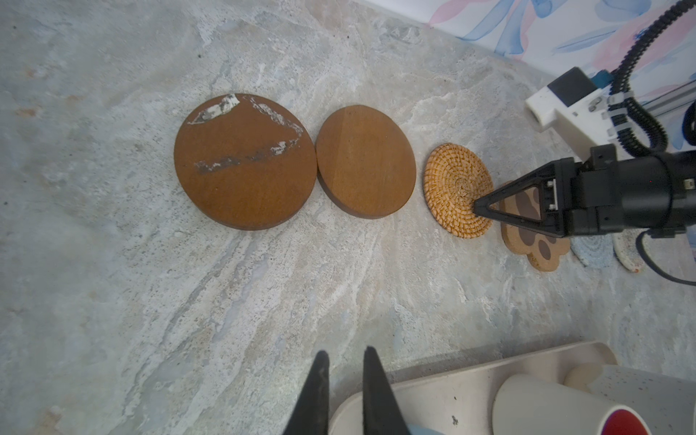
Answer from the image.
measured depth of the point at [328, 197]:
23 cm
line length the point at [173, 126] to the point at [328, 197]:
14 cm
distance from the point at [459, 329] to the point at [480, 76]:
33 cm
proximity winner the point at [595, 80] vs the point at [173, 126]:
the point at [173, 126]
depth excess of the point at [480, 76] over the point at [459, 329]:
10 cm
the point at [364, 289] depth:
22 cm
